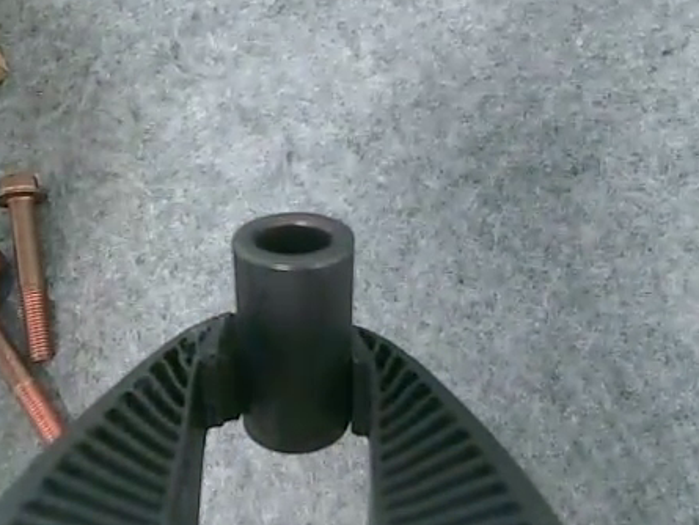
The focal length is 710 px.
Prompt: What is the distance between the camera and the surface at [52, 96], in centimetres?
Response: About 30.2 cm.

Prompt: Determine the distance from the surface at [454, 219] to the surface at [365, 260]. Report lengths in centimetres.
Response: About 3.6 cm.

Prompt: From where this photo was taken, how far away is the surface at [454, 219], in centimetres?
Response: About 26.0 cm.

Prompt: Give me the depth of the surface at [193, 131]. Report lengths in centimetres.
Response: About 28.6 cm.

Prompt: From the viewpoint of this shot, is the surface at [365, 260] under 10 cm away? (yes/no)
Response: No.

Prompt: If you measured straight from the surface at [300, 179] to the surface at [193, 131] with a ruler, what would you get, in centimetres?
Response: About 5.1 cm.

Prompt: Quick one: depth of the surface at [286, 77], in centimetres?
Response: About 28.3 cm.

